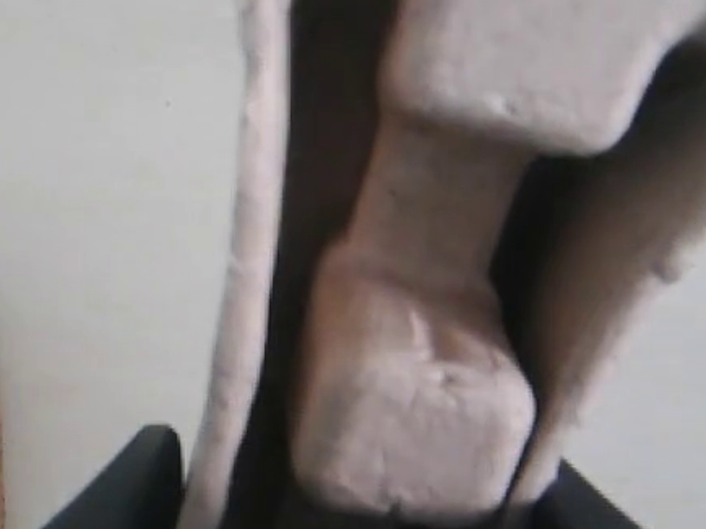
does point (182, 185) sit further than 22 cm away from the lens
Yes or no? Yes
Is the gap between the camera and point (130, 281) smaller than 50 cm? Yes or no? Yes
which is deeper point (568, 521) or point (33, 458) Point (33, 458)
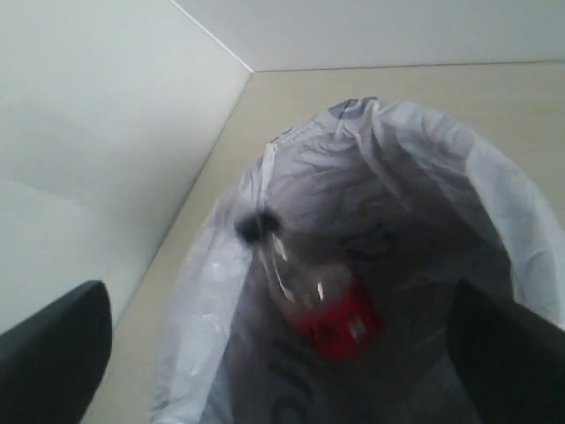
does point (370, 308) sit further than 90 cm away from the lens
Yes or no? No
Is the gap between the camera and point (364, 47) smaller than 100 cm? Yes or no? Yes
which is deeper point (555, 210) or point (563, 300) Point (555, 210)
